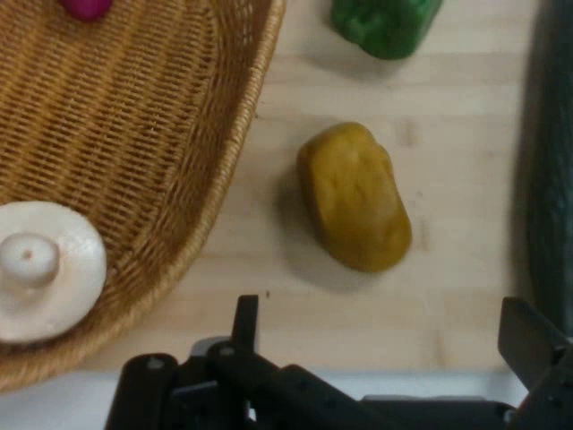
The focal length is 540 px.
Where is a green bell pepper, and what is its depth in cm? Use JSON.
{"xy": [385, 21], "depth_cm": 35.3}
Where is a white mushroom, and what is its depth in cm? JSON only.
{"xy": [40, 270], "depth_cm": 25.5}
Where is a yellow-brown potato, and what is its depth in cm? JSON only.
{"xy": [355, 198], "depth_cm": 30.5}
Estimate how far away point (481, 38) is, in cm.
39.2
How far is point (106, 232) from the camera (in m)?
0.334
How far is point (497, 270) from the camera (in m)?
0.342
